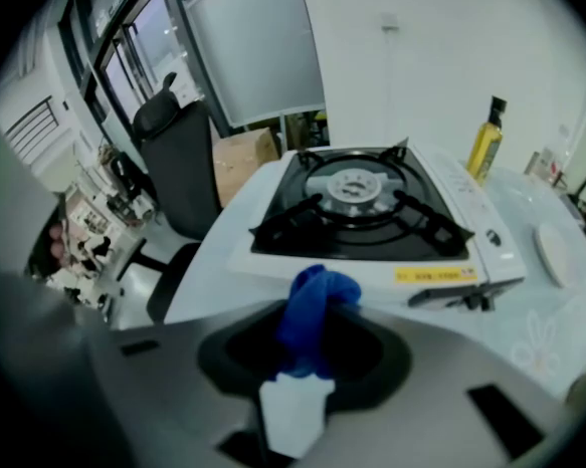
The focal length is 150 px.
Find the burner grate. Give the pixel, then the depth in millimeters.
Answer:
(421, 221), 117 millimeters

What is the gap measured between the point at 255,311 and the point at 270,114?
1444 millimetres

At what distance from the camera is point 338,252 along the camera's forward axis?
0.128 m

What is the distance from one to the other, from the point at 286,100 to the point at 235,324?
4.585 ft

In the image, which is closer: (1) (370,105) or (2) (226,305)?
(2) (226,305)

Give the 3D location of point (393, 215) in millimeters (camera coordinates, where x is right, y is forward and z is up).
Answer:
(100, 131, 18)

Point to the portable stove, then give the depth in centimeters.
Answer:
(366, 200), 15.3 centimeters

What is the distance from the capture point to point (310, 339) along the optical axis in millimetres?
87

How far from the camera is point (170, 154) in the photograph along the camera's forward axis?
17.79 inches

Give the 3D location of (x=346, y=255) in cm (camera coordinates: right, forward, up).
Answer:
(4.6, 12.4, -1.9)

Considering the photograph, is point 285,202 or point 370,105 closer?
point 285,202

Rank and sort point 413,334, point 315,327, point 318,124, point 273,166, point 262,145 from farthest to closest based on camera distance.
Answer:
1. point 318,124
2. point 262,145
3. point 273,166
4. point 315,327
5. point 413,334

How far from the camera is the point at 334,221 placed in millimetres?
149

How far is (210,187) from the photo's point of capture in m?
0.464

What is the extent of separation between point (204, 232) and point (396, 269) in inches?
28.04

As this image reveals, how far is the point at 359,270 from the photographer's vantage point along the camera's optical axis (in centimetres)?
11.4

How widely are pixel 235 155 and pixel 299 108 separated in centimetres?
63.4

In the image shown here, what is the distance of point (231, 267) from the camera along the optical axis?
15.3cm

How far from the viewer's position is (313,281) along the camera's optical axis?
9.9 cm

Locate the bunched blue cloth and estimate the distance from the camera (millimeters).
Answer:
(319, 289), 96 millimeters
